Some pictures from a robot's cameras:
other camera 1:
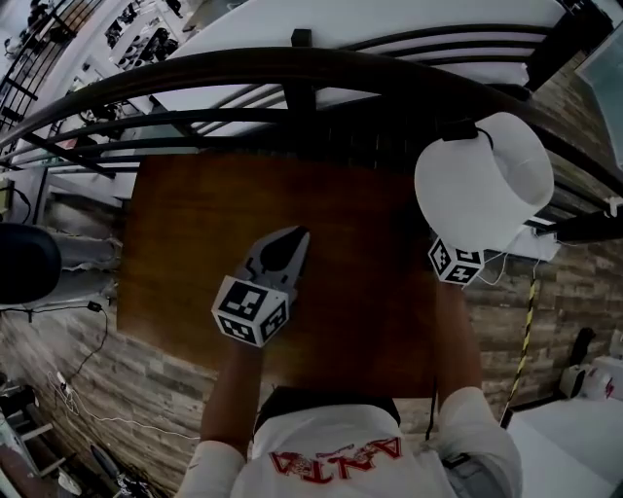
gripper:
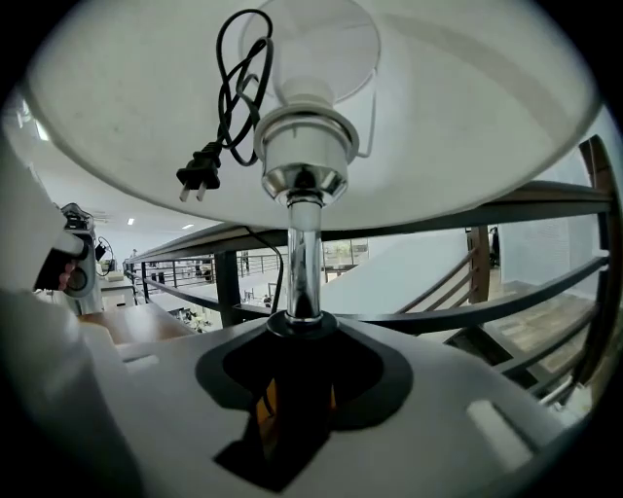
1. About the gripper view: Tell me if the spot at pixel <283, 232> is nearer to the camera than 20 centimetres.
Nope
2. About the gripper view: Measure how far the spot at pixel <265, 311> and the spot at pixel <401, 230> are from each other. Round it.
33 centimetres
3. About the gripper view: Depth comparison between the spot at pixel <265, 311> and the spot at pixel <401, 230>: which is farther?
The spot at pixel <265, 311>
